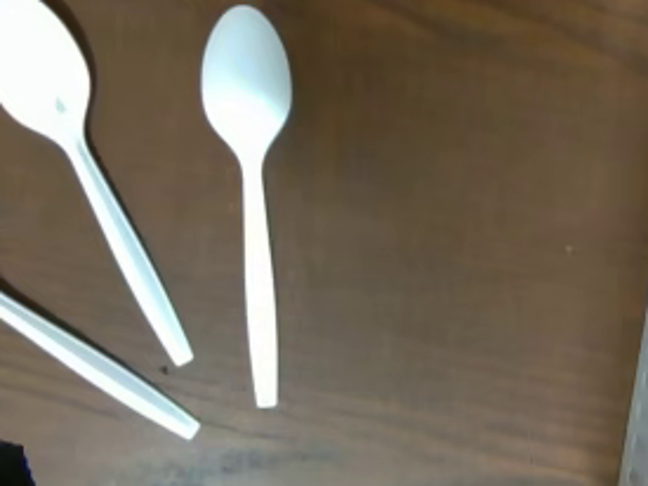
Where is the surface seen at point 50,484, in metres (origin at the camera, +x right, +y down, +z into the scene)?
(-0.110, 0.098, 0.322)

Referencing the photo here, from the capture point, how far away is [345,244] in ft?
1.072

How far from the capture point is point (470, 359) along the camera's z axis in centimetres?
32.6

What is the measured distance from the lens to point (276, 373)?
325mm

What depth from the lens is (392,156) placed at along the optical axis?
328 mm

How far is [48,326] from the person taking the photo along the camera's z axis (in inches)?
12.64

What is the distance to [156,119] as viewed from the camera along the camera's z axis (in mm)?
326

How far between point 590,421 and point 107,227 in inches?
8.69

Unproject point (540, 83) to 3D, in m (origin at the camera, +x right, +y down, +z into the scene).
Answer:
(0.096, -0.070, 0.330)

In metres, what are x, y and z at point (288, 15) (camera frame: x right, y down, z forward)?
(-0.015, -0.098, 0.328)

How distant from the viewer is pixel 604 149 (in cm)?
33.0

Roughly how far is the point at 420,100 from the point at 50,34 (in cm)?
15.6

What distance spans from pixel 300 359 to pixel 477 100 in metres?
0.135

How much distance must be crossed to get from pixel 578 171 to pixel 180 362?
0.189 m

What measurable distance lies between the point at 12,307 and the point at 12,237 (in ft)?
0.095

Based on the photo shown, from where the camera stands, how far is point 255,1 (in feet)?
1.077

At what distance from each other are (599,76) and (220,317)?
19.6 centimetres

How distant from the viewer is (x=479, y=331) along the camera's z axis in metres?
0.327
